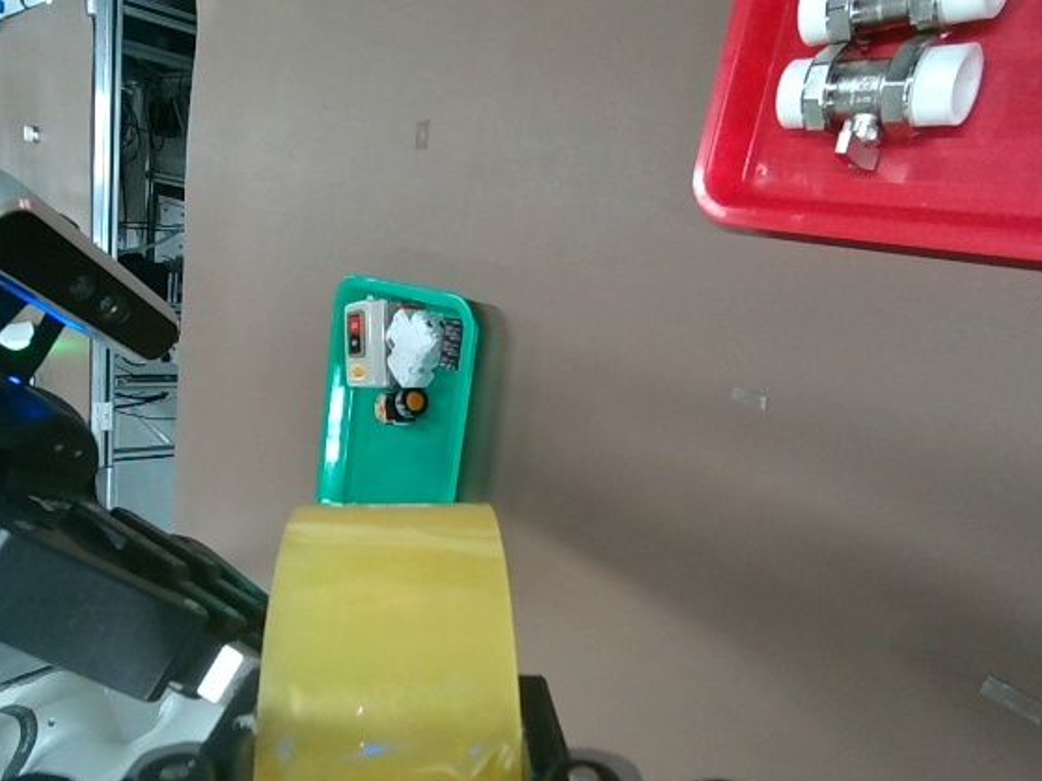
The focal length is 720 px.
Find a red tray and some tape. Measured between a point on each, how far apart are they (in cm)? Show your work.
Red tray: pixel (957, 191), depth ≈ 42.6 cm
Tape: pixel (390, 750), depth ≈ 13.7 cm
Gap in the image plane ≈ 37.8 cm
Depth gap = 42.6 − 13.7 = 28.9 cm
Distance = √(gap in the image plane² + depth gap²) = √(37.8² + 28.9²) = 47.6 cm
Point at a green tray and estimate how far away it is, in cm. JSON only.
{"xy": [373, 461], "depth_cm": 90.1}
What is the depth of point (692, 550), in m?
0.582
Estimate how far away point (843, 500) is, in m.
0.490
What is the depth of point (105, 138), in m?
1.790
